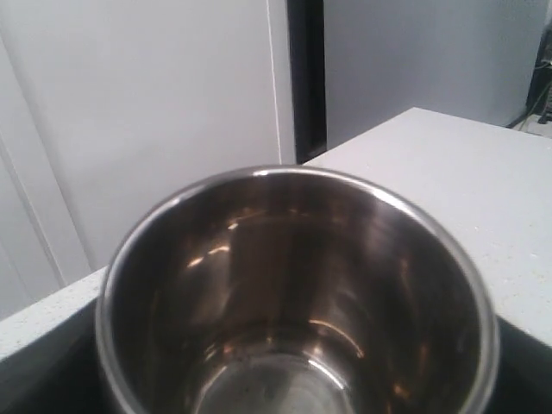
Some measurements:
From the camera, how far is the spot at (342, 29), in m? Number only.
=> 1.038
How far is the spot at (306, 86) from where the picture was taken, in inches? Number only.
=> 43.0
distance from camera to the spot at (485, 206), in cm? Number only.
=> 47.6
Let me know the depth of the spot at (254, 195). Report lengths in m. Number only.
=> 0.108
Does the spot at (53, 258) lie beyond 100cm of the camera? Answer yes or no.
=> no
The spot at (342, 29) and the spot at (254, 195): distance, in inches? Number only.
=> 40.2
